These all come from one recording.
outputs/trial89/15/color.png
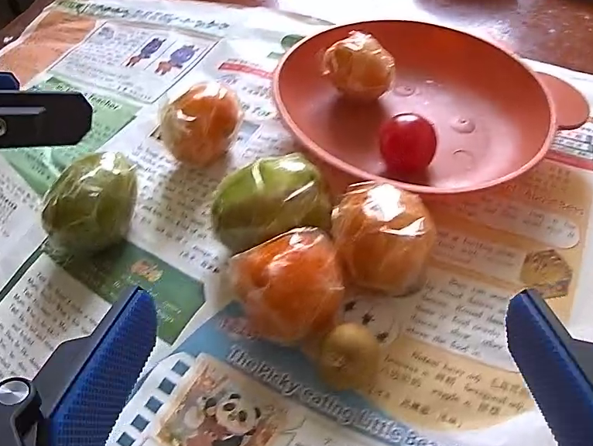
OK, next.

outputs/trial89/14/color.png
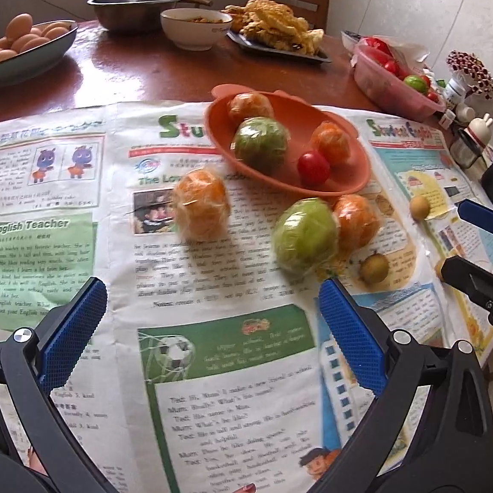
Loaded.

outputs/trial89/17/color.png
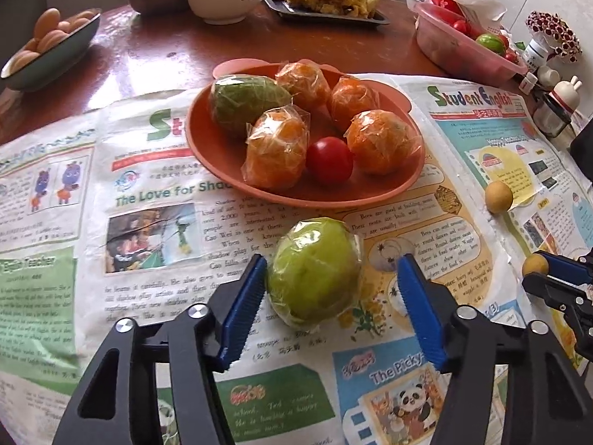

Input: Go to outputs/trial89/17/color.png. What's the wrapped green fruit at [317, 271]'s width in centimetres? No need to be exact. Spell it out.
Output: four centimetres
